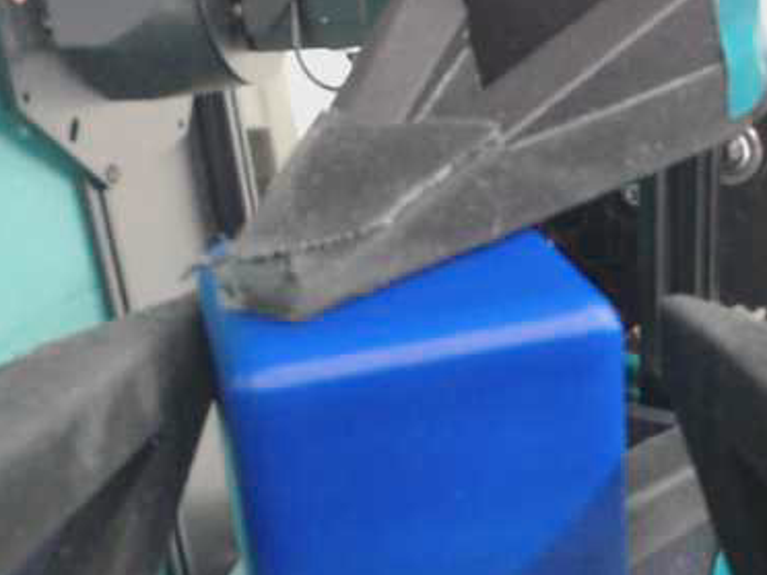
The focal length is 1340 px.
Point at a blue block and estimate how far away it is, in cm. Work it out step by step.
Location: (427, 431)
Endpoints: (241, 487), (623, 422)
Size in the image = √((623 - 241)² + (487 - 422)²) = 387 px
Physical size ≈ 3.8 cm
Distance from the camera = focal length × physical size / size in the image = 1340 × 3.8 / 387 = 13.2 cm
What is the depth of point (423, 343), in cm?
12.6
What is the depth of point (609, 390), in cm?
13.2
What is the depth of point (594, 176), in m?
0.155
